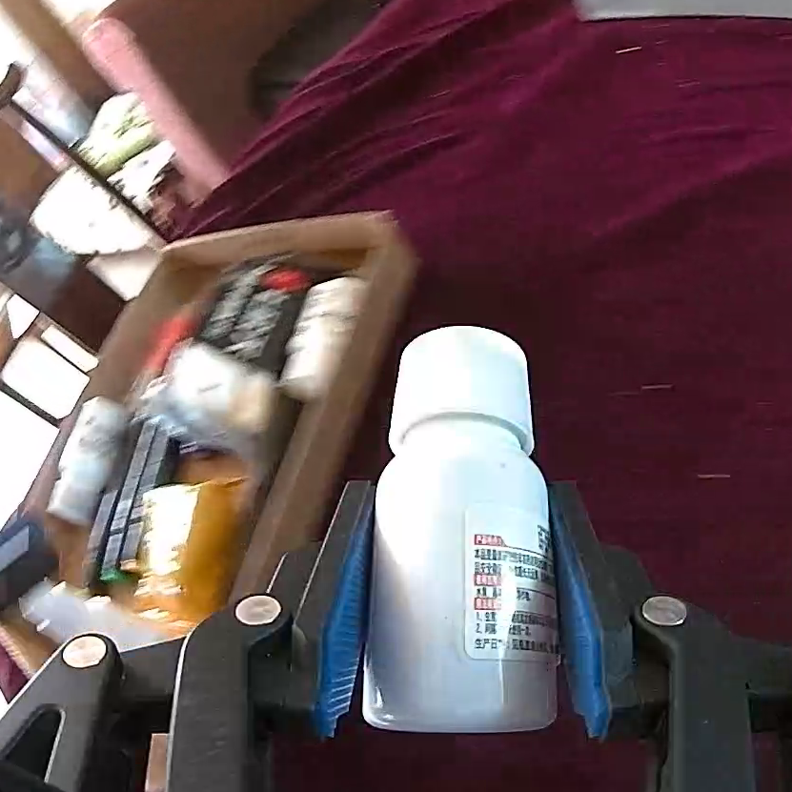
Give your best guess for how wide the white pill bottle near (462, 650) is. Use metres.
0.032
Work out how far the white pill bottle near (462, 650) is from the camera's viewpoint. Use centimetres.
8.7
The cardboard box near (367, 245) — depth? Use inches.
12.1
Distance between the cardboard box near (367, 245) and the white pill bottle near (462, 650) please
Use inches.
9.8
